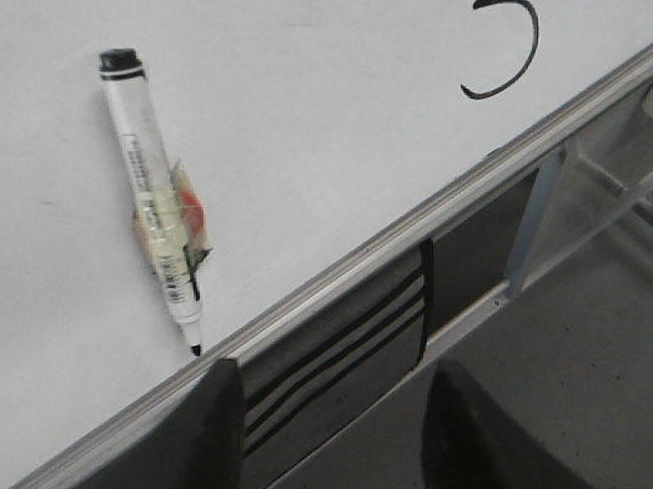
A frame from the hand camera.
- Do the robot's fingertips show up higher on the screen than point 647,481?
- yes
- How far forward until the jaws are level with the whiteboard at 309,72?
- 0.188 m
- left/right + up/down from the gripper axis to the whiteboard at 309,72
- left by 0.010 m, up by 0.040 m
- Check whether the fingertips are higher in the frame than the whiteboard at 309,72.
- no
